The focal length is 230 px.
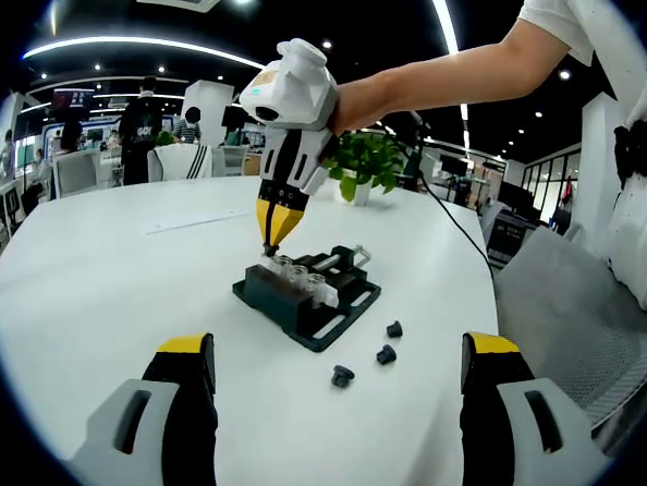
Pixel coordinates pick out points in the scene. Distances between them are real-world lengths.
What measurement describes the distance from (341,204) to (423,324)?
63.6 centimetres

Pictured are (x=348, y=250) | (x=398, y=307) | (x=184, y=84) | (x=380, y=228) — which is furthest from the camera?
(x=184, y=84)

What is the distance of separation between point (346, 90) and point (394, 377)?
288 millimetres

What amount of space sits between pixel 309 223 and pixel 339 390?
1.437 feet

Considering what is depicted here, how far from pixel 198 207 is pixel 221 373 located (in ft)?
1.696

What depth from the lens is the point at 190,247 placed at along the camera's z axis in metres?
0.346

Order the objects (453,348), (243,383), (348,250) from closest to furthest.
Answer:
(243,383) → (453,348) → (348,250)

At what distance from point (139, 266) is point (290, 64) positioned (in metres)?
0.326

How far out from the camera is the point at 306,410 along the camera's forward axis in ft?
0.456

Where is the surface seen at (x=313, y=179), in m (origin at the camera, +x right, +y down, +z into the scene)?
(-0.010, -0.062, 0.217)

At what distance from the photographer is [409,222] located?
748 millimetres

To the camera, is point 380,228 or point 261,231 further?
point 380,228

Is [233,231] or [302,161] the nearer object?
[302,161]

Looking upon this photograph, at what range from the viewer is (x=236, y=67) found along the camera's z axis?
386.9cm

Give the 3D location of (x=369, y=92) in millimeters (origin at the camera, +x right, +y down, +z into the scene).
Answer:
(47, -158, 200)

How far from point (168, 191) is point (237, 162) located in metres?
2.766

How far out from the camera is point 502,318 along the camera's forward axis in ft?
0.905

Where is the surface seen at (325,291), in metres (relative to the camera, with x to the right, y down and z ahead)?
(0.001, 0.048, 0.224)

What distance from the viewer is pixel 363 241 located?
50.2 centimetres

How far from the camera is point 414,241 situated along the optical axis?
1.841 feet

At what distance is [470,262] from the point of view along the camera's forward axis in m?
0.479

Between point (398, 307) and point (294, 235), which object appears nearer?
point (398, 307)

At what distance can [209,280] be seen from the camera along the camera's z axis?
0.899ft
